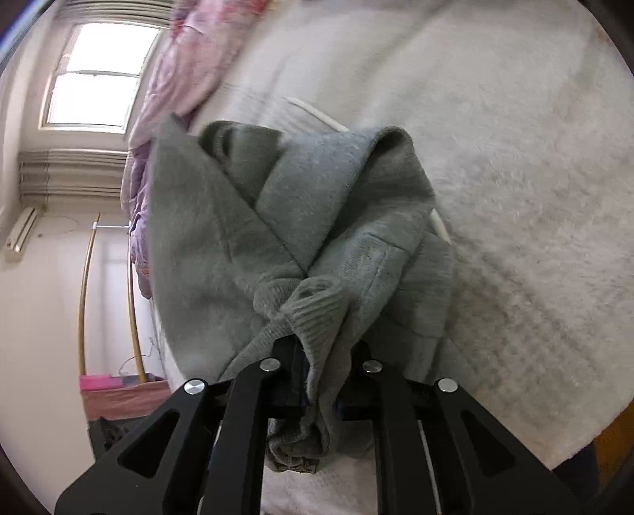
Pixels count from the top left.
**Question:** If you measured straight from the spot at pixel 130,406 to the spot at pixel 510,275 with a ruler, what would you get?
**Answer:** 65.1 inches or so.

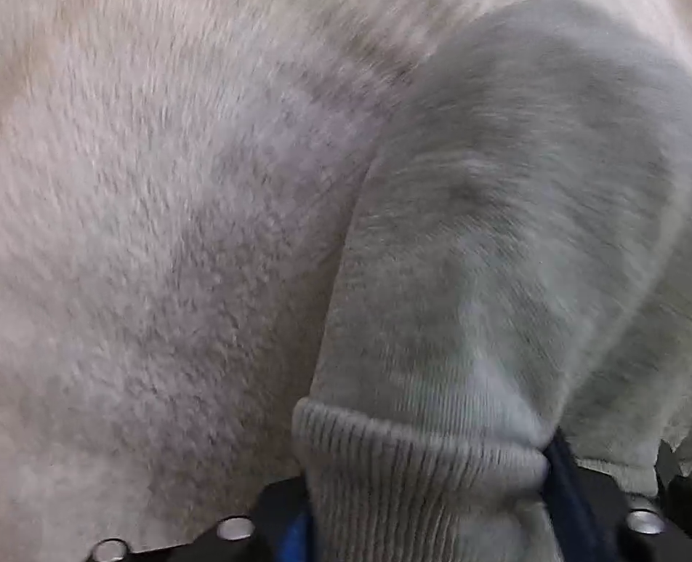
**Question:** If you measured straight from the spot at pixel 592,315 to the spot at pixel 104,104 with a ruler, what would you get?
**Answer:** 5.9 inches or so.

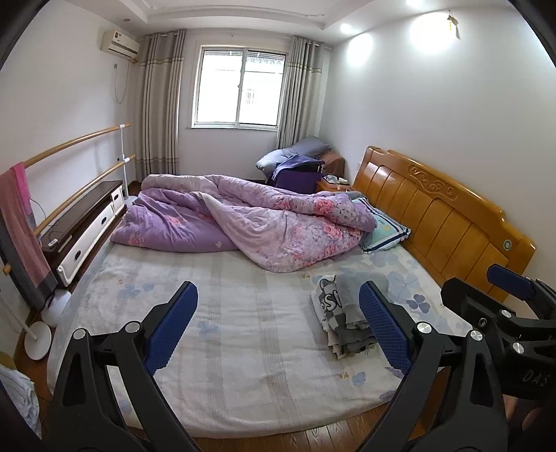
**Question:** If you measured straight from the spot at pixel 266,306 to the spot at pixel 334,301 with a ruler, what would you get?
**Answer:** 11.8 inches or so.

